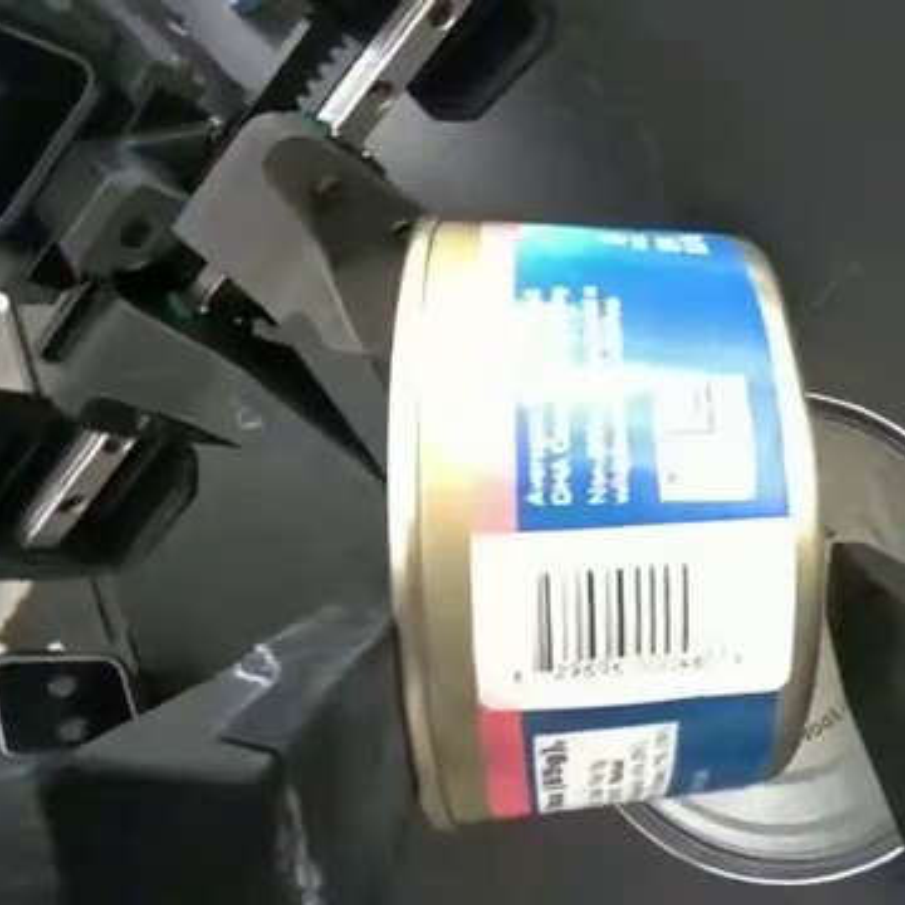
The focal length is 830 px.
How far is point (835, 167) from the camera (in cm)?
19.9
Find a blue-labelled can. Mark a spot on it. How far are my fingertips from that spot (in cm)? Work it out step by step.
Where the fingertips would meet: at (657, 592), depth ~ 10.9 cm
Blue-labelled can: at (602, 478), depth ~ 8.4 cm
Ahead = object depth - fingertip depth = 8.4 - 10.9 = -2.5 cm
Right of the fingertips ~ -0.8 cm
Down from the fingertips ~ -1.6 cm
Straight-line distance = sqrt(ahead**2 + right**2 + down**2) = sqrt((-2.5)**2 + (-0.8)**2 + (-1.6)**2) = 3.1 cm
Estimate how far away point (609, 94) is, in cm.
24.8
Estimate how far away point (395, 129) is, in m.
0.30
